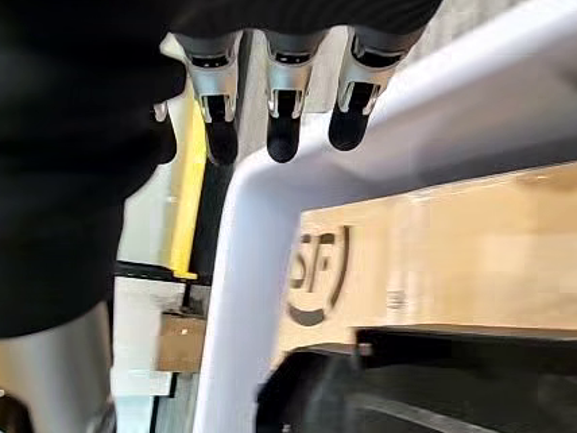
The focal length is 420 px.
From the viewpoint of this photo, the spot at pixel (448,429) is 16.2 cm away.
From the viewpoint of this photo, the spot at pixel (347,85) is 13.7 cm away.
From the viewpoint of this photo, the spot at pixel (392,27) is 8.7 cm away.
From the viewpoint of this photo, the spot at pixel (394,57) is 11.7 cm away.
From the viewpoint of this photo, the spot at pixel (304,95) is 15.2 cm away.
